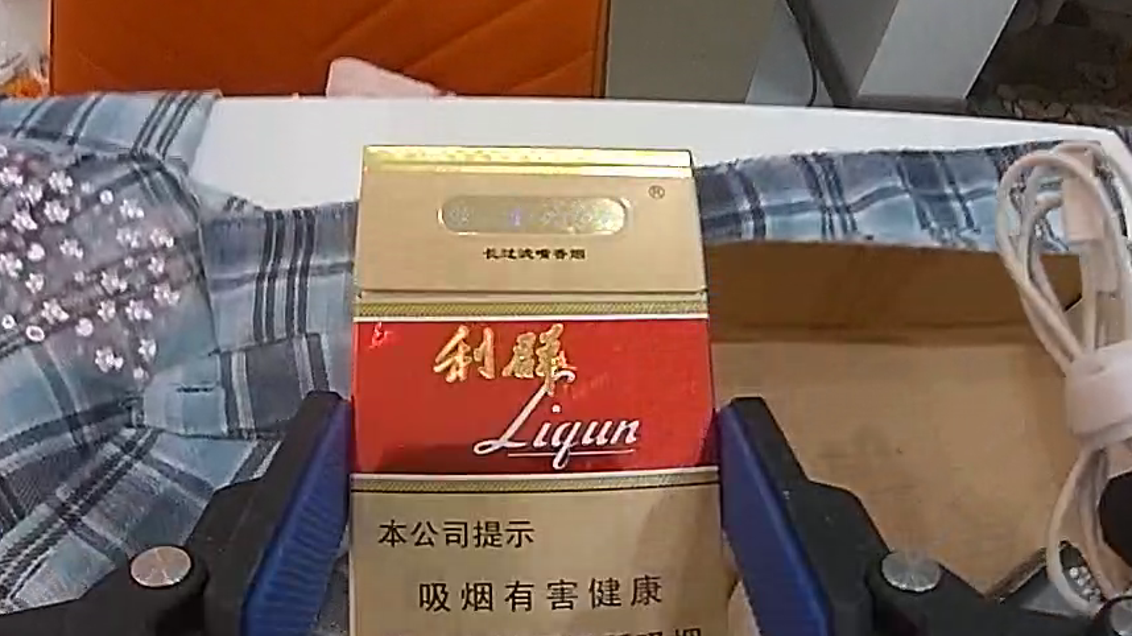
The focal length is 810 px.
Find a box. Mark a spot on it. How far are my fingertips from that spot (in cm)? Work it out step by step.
Where the fingertips would meet: pixel (525, 414), depth ≈ 13.1 cm
Box: pixel (533, 509), depth ≈ 11.4 cm
Forward = object depth - fingertip depth = 11.4 - 13.1 = -1.7 cm
Right of the fingertips ≈ 0.1 cm
Down from the fingertips ≈ 1.1 cm
Straight-line distance = √(forward² + right² + down²) = √((-1.7)² + 0.1² + 1.1²) = 2.0 cm
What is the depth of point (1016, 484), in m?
0.217
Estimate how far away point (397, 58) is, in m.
0.500
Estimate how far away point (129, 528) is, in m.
0.186
